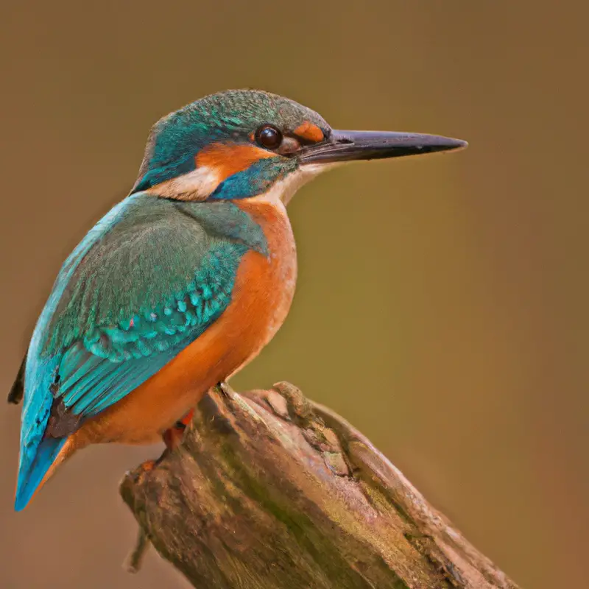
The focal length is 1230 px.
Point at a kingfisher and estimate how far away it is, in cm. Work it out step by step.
Pixel: (178, 277)
Edges: (16, 509), (314, 112)
Span in pixels = √((314 - 16)² + (509 - 112)²) = 496 px
Actual span ≈ 13.0 cm
Distance from the camera = focal length × actual span / span in pixels = 1230 × 13.0 / 496 = 32.2 cm
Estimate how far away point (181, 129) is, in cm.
35.2
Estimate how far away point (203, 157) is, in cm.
35.2
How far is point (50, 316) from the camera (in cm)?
31.7
